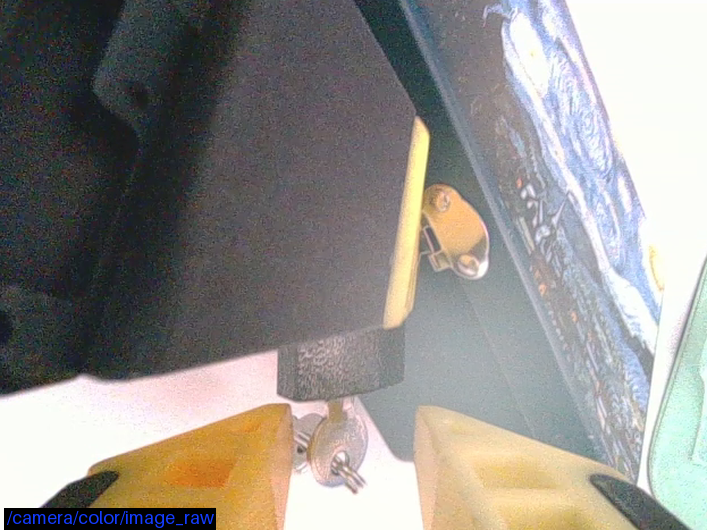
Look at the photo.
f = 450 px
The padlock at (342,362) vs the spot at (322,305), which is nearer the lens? the spot at (322,305)
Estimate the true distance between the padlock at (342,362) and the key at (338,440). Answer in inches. 0.8 inches
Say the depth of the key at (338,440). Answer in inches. 3.9 inches
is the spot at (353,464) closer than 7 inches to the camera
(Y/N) Y
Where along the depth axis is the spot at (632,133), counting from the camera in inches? 13.5 inches
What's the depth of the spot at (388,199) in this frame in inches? 2.7 inches
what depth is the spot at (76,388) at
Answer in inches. 5.5 inches
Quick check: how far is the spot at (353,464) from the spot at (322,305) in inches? 2.4 inches
